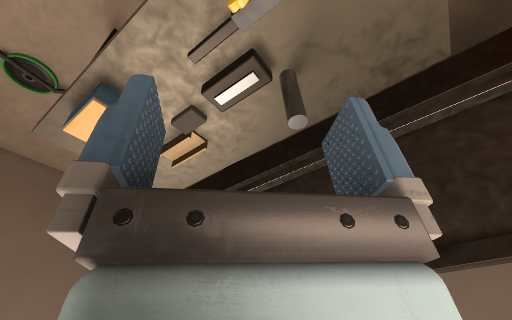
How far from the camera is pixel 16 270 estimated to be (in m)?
1.97

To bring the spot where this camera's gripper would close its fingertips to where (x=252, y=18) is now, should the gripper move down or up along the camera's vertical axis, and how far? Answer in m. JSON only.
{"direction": "up", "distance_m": 0.272}

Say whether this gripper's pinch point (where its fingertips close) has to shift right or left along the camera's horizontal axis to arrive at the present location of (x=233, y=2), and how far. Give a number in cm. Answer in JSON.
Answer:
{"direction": "left", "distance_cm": 4.2}

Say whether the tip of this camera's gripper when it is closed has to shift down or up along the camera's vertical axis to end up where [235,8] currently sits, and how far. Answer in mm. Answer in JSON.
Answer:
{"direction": "up", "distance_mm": 276}

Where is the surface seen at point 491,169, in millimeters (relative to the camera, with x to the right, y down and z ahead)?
(786, 32, 785)

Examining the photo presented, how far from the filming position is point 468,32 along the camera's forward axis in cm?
156.2

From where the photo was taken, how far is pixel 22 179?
222.8 cm

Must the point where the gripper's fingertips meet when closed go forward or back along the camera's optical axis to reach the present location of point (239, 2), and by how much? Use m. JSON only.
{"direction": "forward", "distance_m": 0.292}

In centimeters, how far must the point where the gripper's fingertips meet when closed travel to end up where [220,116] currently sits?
80.9

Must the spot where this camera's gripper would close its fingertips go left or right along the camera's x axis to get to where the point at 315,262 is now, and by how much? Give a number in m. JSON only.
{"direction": "right", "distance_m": 0.018}

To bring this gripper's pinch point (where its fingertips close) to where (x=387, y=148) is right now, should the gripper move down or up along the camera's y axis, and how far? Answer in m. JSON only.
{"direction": "down", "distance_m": 0.020}

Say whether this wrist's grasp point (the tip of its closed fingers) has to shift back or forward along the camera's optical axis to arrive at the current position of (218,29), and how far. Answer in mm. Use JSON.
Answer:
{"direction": "forward", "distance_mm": 511}

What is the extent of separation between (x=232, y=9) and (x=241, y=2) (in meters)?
0.06

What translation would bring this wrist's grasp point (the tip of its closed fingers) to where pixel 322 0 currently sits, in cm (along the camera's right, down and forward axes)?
(17.6, -39.3, 48.6)

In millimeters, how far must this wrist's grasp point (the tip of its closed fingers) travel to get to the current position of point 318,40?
684

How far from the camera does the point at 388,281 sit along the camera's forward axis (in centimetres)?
5.9

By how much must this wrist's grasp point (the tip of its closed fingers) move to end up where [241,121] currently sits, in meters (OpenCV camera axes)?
(-0.056, -0.129, 0.811)

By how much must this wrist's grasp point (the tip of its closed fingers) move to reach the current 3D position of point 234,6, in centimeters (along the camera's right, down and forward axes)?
(-4.0, -27.8, 33.5)
